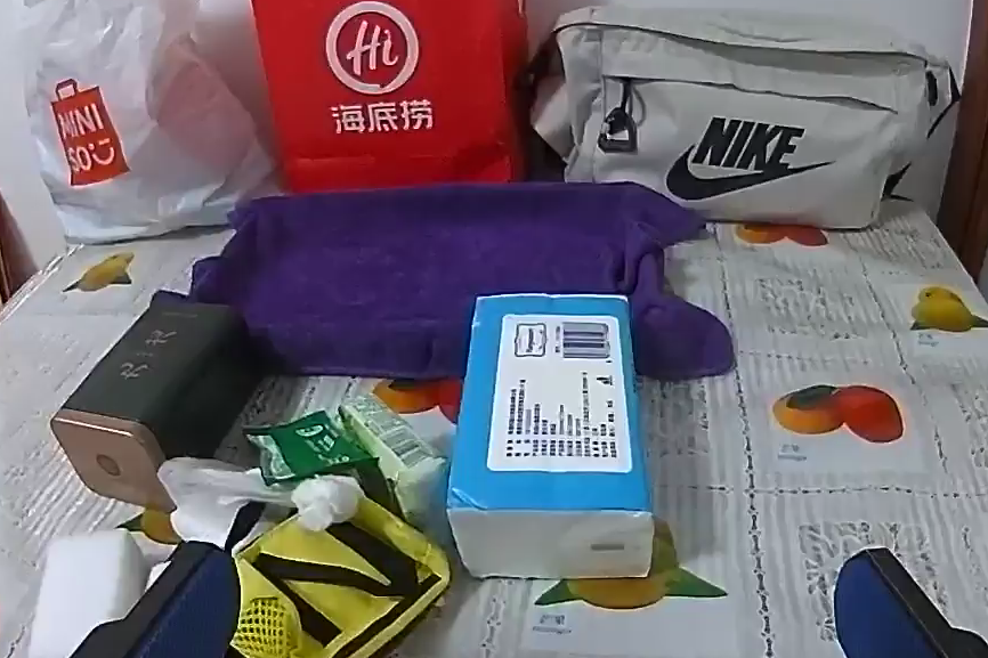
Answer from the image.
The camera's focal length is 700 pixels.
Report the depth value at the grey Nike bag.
54.4 cm.
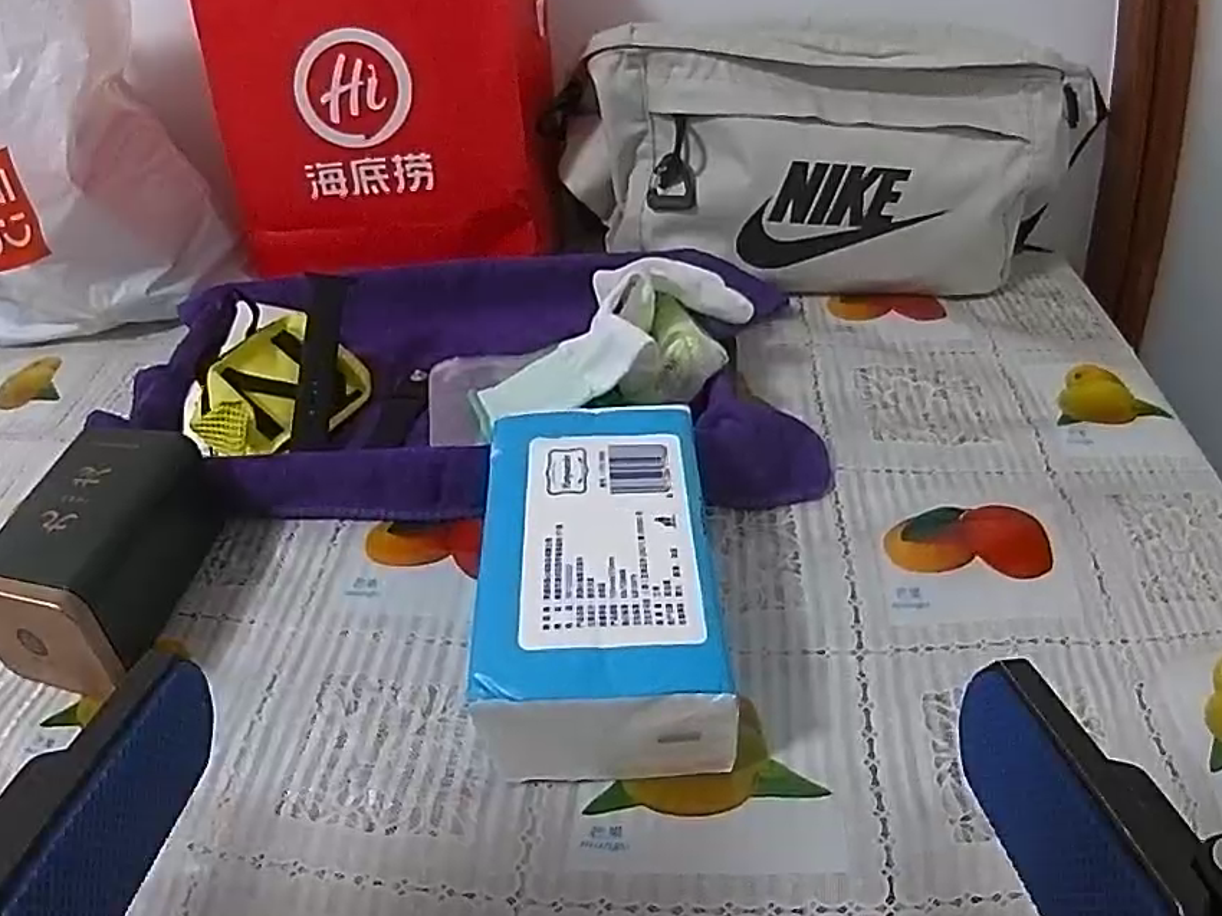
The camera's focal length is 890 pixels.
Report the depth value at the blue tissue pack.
28.2 cm.
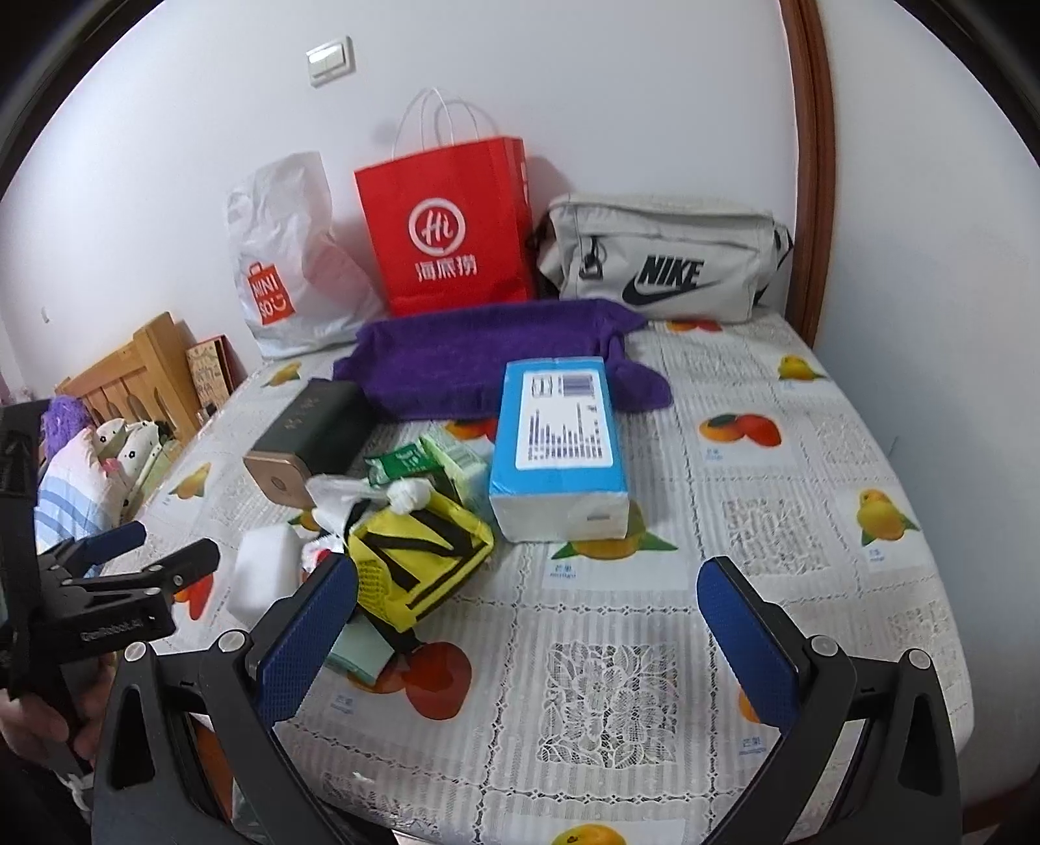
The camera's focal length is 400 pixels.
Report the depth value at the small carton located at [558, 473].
25.4 cm.
